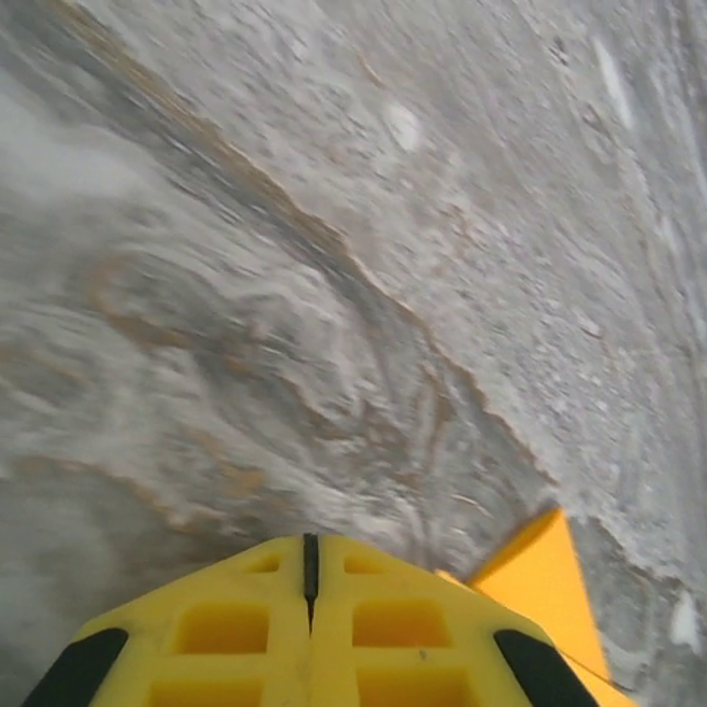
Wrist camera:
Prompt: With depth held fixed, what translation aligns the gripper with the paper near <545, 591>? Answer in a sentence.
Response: The offset is 5.7 centimeters to the right and 4.0 centimeters down.

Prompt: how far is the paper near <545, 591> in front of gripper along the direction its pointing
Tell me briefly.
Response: 3.2 centimeters in the pointing direction.

